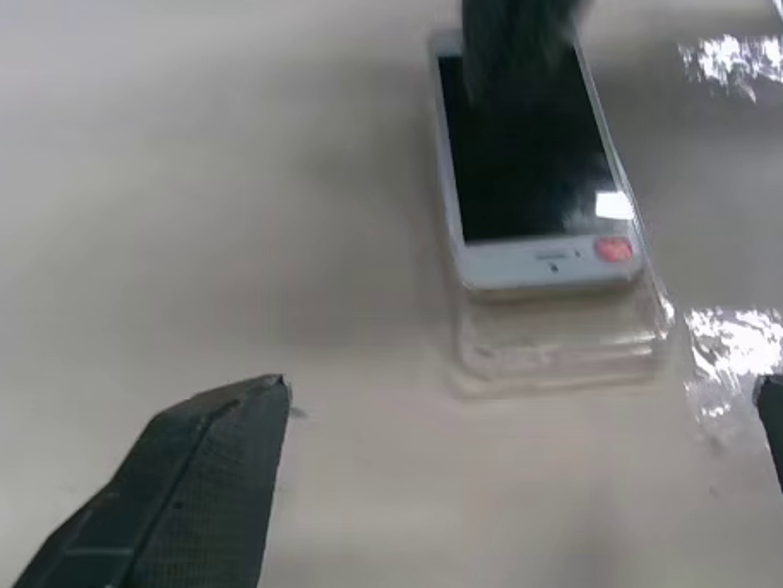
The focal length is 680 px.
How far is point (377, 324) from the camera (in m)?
0.185
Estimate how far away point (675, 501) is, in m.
0.156
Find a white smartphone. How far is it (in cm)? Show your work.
Location: (540, 208)
Edges: (440, 168), (611, 148)
Size in the image = √((611 - 440)² + (168 - 148)²) = 172 px
Actual size ≈ 5.4 cm
Distance from the camera = focal length × actual size / size in the image = 680 × 5.4 / 172 = 21.3 cm
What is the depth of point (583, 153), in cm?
21.0
